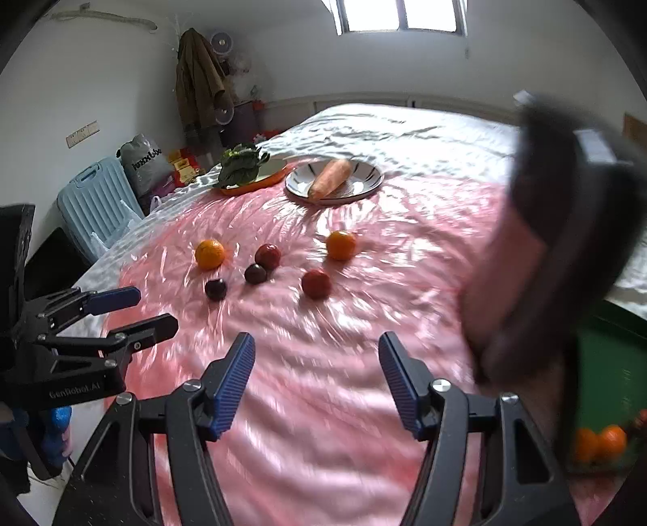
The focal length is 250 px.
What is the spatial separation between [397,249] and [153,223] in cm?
50.0

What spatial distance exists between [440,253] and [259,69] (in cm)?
226.7

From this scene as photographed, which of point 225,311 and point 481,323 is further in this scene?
point 225,311

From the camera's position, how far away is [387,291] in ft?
0.837

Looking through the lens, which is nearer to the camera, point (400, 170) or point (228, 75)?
point (400, 170)

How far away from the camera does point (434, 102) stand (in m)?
1.347

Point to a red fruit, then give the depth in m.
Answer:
[316,283], 0.262 m

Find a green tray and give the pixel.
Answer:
(607, 364)

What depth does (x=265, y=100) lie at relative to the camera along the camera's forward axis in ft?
5.963

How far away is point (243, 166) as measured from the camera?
1.647ft

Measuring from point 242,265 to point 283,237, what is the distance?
71 millimetres

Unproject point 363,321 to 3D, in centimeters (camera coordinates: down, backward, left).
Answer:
(4.9, -23.3, -4.5)

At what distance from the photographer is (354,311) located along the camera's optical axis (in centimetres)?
24.3

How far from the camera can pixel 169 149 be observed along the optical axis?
146.1cm

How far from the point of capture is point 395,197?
1.258 feet

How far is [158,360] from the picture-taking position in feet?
0.707

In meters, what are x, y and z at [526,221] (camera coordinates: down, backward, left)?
(-0.031, -0.114, -0.133)

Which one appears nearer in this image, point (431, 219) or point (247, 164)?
point (431, 219)

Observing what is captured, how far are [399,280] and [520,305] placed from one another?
14.2cm
